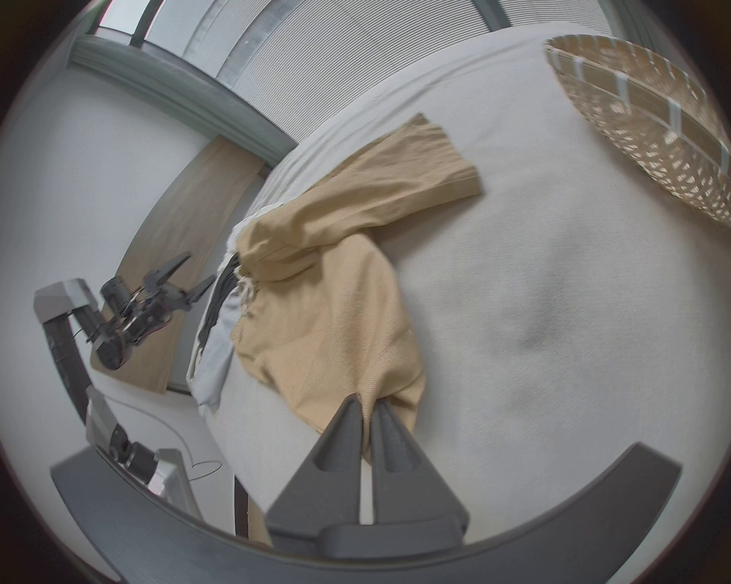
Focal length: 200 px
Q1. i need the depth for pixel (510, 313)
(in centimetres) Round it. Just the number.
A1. 10

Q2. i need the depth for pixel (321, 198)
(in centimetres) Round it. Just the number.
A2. 18

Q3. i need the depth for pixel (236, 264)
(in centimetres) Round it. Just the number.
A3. 49

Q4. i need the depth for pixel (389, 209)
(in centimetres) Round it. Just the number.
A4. 16

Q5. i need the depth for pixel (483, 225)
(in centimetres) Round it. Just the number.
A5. 13

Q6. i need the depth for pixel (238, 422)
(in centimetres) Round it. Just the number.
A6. 26

